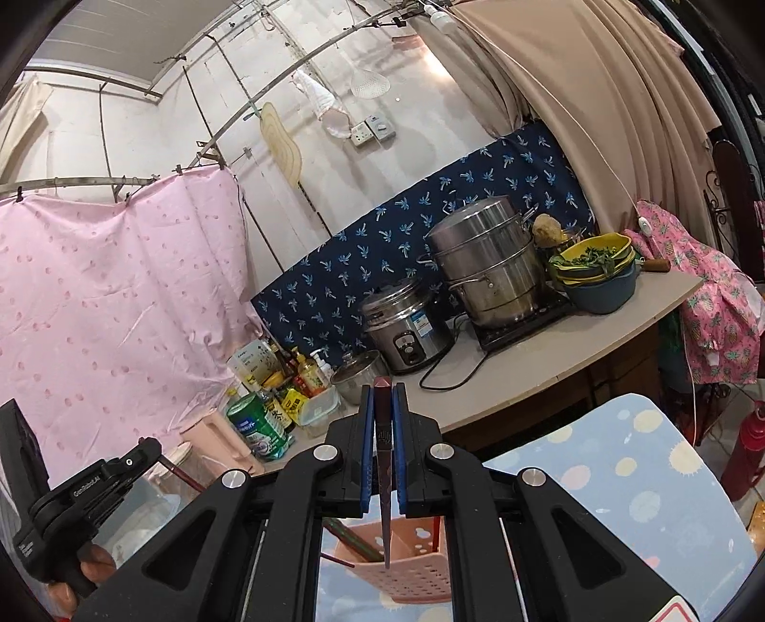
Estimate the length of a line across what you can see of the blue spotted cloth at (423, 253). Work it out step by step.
True size ≈ 50.8 cm
Opposite edges: (391, 199), (459, 312)
Apparent size = sqrt((459 - 391)^2 + (312 - 199)^2) = 132 px
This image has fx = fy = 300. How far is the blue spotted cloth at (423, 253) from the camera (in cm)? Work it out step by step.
Depth = focal length * true size / apparent size = 300 * 50.8 / 132 = 115.5 cm
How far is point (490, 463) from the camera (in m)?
0.465
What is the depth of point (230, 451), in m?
0.660
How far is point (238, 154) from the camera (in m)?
1.154
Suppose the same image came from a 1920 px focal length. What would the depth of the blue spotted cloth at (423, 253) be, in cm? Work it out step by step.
Depth = focal length * true size / apparent size = 1920 * 50.8 / 132 = 738.9 cm
